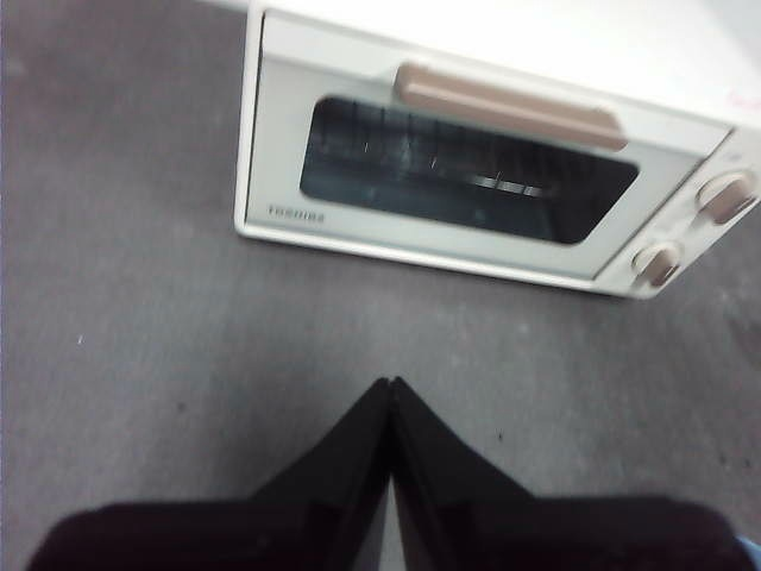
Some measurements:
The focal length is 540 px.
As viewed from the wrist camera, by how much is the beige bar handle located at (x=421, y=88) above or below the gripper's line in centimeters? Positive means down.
-6.9
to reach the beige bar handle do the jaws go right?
Yes
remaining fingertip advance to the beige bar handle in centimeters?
20.0
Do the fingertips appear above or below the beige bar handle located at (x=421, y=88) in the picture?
Below
